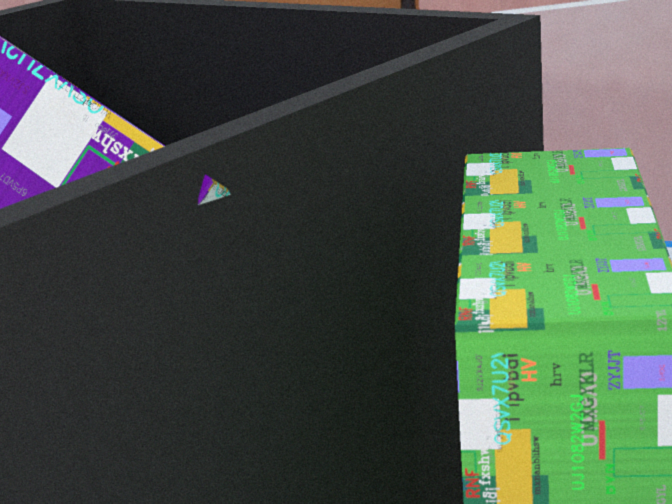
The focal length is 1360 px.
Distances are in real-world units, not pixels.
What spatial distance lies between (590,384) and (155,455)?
12.7cm

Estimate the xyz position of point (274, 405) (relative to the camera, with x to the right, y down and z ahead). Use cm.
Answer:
(-1.9, 4.8, 42.6)

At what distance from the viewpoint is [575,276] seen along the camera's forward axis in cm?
35.1

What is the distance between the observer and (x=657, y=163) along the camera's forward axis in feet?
4.078

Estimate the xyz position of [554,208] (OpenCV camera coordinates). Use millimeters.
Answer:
(65, -13, 404)

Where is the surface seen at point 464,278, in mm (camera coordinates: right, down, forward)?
(34, 7, 356)

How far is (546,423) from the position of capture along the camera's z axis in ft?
1.100

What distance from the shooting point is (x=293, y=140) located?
0.416m

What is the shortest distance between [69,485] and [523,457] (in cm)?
11.8

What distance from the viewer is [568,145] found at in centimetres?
121.4

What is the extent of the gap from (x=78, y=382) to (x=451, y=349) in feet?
0.637

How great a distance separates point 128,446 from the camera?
1.226ft

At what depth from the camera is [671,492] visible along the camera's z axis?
1.110 ft

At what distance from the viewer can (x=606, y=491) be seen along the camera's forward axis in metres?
0.340

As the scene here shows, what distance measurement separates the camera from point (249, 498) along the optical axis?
0.422 meters

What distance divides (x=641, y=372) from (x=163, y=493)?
142 millimetres

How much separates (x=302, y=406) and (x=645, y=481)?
134mm
